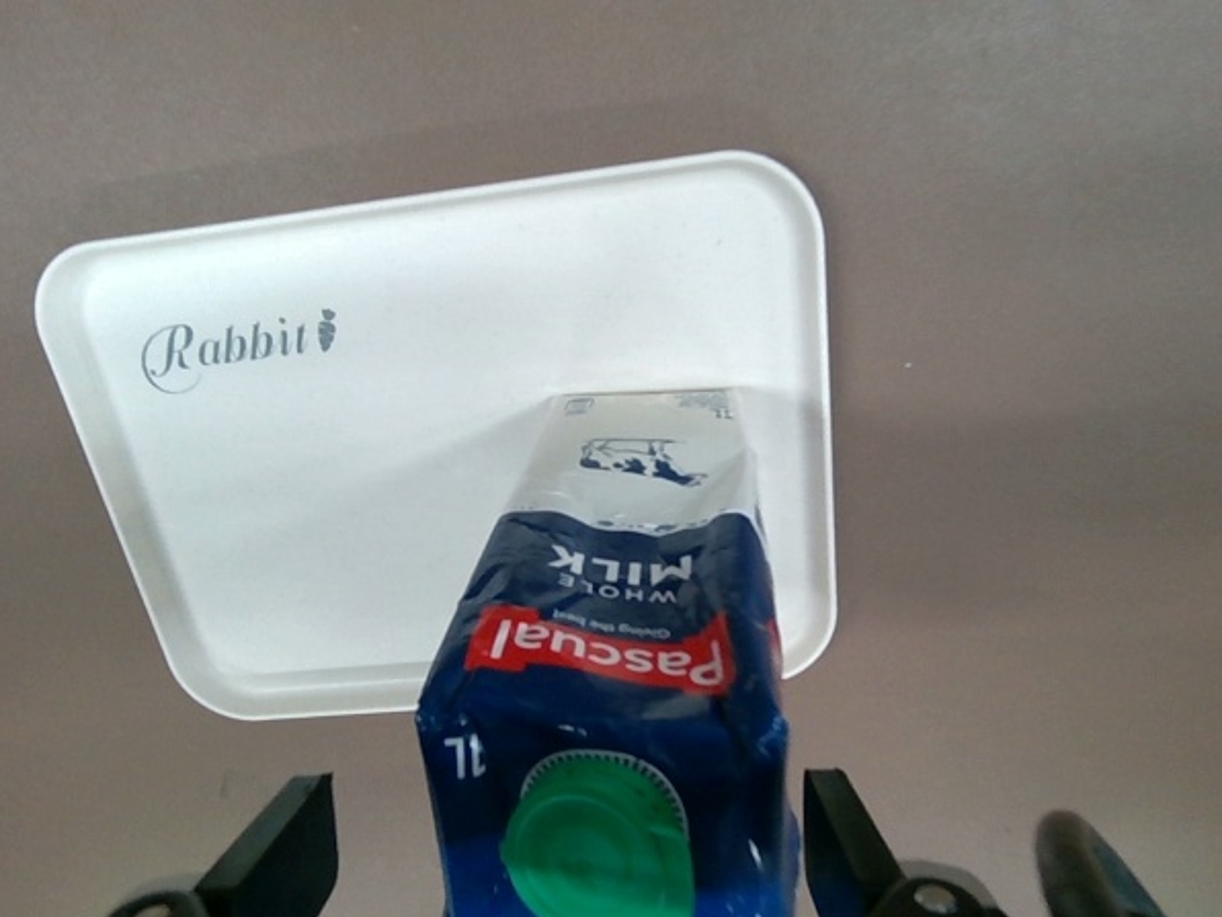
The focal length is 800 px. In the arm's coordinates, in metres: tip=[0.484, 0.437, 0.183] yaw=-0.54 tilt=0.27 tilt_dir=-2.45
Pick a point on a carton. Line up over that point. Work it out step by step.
Carton: at (607, 680)
Where the gripper would land: (569, 784)
Offset right in the image ≈ 0.008 m
Offset up in the image ≈ 0.026 m
Image right, in the arm's axes = (cos(yaw), sin(yaw)) = (cos(-0.54), sin(-0.54)) = (0.858, -0.514)
Image up, in the arm's axes = (-sin(yaw), cos(yaw)) = (0.514, 0.858)
Move = offset right × image right + offset up × image up = 0.008 × (0.858, -0.514) + 0.026 × (0.514, 0.858) = (0.020, 0.018) m
Goal = tip + move = (0.484, 0.437) + (0.020, 0.018) = (0.504, 0.455) m
Length of the move = √(0.020² + 0.018²) = 0.027 m
Already lined up (within 0.02 m)? 0.027 ≥ 0.02, so no
